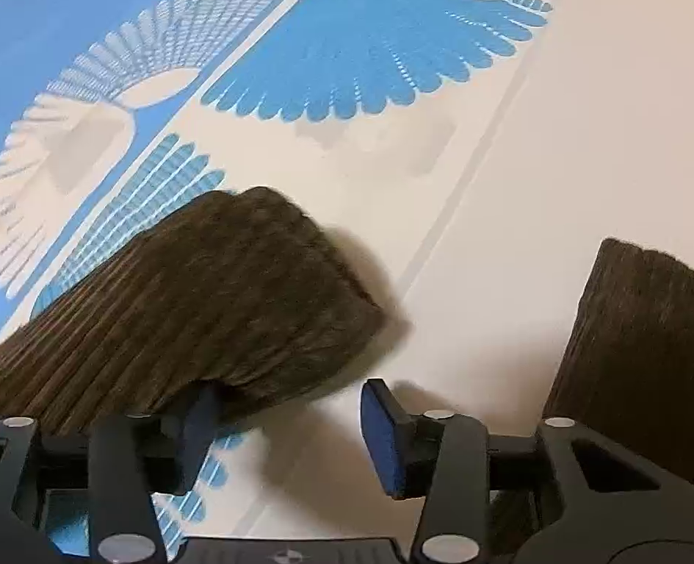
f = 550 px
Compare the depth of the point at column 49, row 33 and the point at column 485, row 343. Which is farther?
the point at column 49, row 33
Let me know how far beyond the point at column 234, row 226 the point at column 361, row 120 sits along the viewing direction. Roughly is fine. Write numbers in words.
four inches
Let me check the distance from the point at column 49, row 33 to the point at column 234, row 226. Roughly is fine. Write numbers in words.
fifteen inches
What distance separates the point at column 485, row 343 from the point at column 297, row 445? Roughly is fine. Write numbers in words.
three inches
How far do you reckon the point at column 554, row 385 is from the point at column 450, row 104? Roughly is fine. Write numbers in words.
five inches
